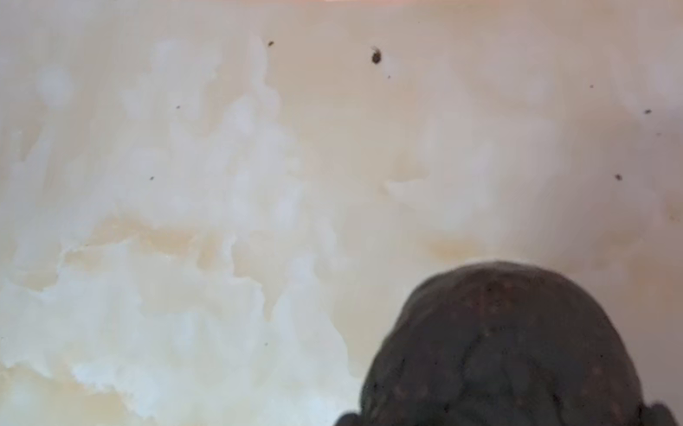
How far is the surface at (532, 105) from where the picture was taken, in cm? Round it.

About 16 centimetres

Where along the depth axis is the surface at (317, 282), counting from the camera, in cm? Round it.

About 19 centimetres

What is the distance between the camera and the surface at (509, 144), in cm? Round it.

About 16 centimetres

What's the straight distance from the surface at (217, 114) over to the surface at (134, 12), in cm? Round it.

About 5 centimetres

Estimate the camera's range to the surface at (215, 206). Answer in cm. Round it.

About 20 centimetres

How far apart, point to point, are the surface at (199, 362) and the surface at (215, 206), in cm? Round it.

About 4 centimetres

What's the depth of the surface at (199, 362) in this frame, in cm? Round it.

About 20 centimetres

